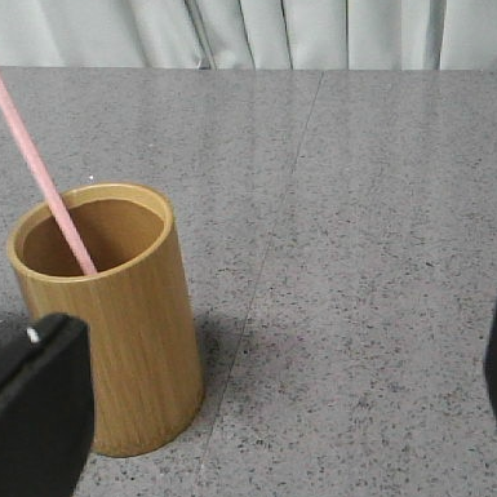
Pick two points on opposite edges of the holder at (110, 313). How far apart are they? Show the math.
Real size ~ 14.9 cm
Edge pixels: (74, 190), (168, 441)
Size in pixels = sqrt((168 - 74)**2 + (441 - 190)**2) = 268 px
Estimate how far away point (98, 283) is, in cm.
28.9
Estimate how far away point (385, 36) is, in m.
0.76
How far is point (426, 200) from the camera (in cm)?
54.0
